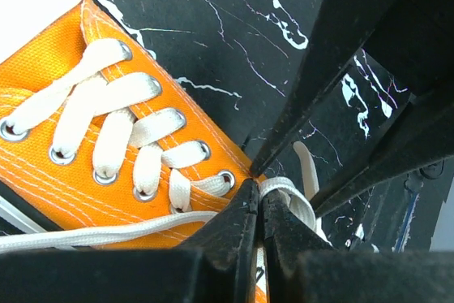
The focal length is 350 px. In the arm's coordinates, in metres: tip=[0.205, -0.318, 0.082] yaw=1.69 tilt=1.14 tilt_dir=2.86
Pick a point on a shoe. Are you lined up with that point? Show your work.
Shoe: pixel (77, 145)
Where the gripper would land if lowered straight down: (184, 189)
Error right in the picture ≈ -0.067 m
Error up in the picture ≈ 0.016 m
Picture right, in the arm's axes = (cos(yaw), sin(yaw)) = (cos(1.69), sin(1.69)) = (-0.119, 0.993)
Picture up, in the arm's axes = (-sin(yaw), cos(yaw)) = (-0.993, -0.119)
Move = error right · picture right + error up · picture up = -0.067 · (-0.119, 0.993) + 0.016 · (-0.993, -0.119) = (-0.008, -0.068) m
Goal = tip + move = (0.205, -0.318) + (-0.008, -0.068) = (0.197, -0.386) m
Distance to move = √((-0.008)² + (-0.068)²) = 0.068 m
Lined up (within 0.02 m)? 0.068 ≥ 0.02, so no
